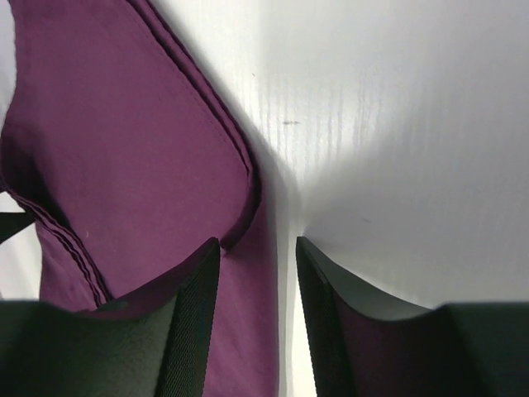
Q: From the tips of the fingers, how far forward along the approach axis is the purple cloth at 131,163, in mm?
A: roughly 65 millimeters
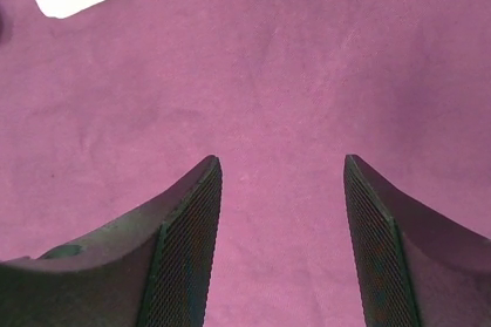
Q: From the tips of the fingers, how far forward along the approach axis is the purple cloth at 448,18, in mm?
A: roughly 69 millimeters
